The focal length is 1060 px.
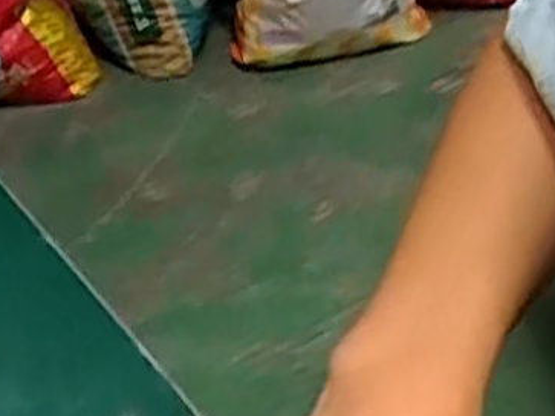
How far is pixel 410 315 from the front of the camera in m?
0.364

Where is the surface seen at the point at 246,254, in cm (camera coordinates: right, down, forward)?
(-4.5, 6.6, 153.1)

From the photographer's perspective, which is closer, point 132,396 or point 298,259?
point 132,396

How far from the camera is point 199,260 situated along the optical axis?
5.052 feet

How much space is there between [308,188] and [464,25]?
483 mm

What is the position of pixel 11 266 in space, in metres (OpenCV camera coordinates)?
(-0.114, 0.026, 0.447)

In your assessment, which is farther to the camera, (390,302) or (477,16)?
(477,16)

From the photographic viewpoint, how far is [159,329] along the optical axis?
1436 mm

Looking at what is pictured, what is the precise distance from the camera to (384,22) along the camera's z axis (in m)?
1.828

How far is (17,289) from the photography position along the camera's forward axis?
440 mm

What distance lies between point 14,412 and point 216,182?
1279 mm

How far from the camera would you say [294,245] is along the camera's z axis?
1.528m

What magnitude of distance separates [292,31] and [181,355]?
2.095 ft

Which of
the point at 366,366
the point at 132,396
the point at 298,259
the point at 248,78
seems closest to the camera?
the point at 366,366

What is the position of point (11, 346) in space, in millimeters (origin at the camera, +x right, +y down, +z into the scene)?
(-107, 56, 420)

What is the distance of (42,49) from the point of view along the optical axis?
179.1 centimetres

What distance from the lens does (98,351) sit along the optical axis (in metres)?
0.420

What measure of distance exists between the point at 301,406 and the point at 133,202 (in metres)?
0.452

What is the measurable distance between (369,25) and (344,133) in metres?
0.227

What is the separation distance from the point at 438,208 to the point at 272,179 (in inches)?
49.40

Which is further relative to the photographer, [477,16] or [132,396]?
[477,16]

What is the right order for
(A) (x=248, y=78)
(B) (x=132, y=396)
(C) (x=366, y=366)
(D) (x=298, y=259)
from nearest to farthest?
1. (C) (x=366, y=366)
2. (B) (x=132, y=396)
3. (D) (x=298, y=259)
4. (A) (x=248, y=78)

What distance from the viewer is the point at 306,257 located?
1514 mm
